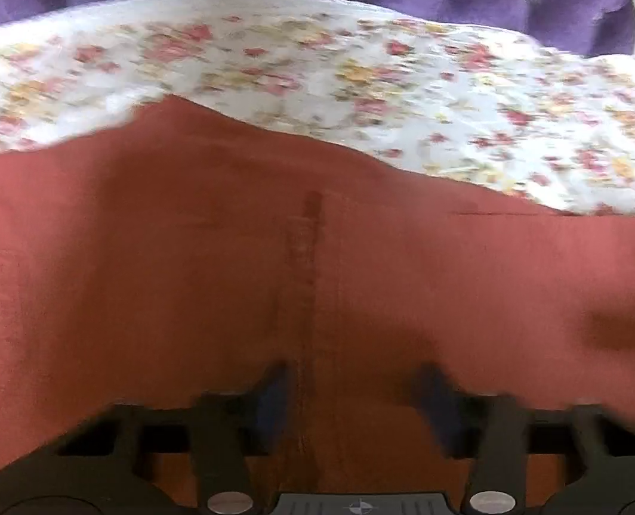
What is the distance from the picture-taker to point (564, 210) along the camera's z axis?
0.796 feet

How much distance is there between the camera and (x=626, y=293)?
187 millimetres

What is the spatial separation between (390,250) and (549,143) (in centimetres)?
18.5

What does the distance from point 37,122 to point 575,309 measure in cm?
33.4

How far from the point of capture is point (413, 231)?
19.9 centimetres

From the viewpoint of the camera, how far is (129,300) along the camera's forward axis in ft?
0.544

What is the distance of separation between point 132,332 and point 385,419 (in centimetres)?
9.9

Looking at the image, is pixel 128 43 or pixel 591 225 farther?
pixel 128 43

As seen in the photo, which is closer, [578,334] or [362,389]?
[362,389]

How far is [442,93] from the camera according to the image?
306 mm

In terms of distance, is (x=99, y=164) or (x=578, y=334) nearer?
(x=578, y=334)

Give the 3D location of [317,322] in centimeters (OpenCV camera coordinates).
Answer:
(0.0, 2.4, 16.7)

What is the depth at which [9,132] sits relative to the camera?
0.241 meters

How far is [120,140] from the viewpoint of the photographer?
0.212 meters

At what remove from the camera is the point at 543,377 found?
0.525 ft

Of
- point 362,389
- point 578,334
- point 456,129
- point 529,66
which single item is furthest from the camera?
point 529,66

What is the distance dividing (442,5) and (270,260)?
373mm

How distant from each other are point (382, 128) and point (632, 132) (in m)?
0.258

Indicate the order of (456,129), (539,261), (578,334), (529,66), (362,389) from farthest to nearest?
(529,66) → (456,129) → (539,261) → (578,334) → (362,389)

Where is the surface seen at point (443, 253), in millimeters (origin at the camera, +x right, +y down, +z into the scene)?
(56, -2, 194)

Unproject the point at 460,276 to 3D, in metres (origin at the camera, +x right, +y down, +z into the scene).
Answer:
(0.062, 0.008, 0.187)

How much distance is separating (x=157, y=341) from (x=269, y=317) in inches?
1.74

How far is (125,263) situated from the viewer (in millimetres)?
174
